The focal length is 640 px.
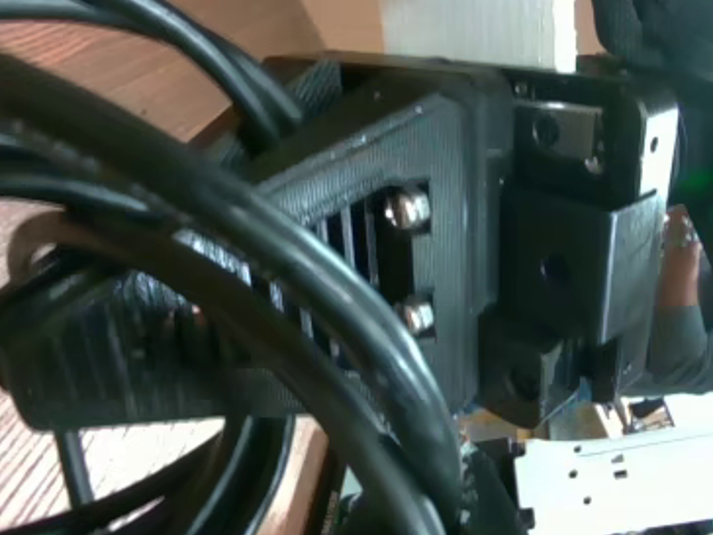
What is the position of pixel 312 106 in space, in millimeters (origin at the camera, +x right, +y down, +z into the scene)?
(-8, -31, 123)

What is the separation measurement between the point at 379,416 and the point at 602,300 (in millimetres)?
55

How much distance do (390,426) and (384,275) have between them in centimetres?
3.9

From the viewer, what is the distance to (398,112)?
3.84 inches

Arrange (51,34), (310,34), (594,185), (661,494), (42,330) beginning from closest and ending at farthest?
(42,330), (594,185), (661,494), (51,34), (310,34)

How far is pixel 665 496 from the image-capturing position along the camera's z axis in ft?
1.219

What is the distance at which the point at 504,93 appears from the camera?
0.357 feet

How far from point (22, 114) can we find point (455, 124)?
6.1 cm

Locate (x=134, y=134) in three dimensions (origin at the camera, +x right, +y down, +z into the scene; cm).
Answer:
(-2.1, -1.3, 6.5)

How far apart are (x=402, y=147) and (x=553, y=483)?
35.6cm

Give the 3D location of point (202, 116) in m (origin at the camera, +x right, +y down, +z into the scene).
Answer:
(-0.121, -0.121, 0.526)

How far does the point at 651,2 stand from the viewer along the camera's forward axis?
15.1cm

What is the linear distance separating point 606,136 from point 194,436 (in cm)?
36.6

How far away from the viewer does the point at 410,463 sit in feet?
0.247

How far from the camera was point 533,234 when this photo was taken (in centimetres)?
11.6

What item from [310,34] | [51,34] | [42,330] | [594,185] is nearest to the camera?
[42,330]

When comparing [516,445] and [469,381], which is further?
[516,445]

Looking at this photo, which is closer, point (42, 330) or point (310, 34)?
point (42, 330)

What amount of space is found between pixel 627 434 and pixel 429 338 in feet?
1.132

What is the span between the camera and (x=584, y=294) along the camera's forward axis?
0.368ft

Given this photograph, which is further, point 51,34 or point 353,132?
point 51,34

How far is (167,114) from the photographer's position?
0.486m

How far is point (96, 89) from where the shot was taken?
0.431m
